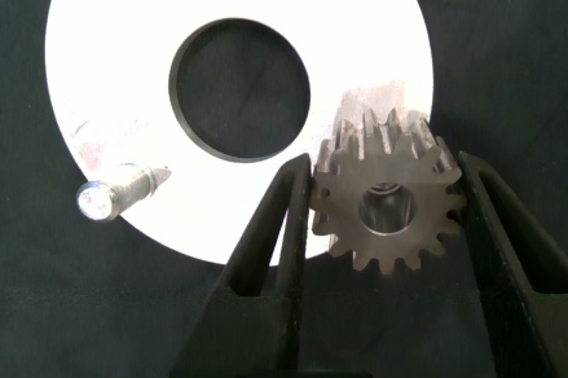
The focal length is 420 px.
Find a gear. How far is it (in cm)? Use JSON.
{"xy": [387, 172], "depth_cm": 10.5}
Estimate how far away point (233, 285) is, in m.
0.079
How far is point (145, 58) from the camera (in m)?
0.147
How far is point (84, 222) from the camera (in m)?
0.175
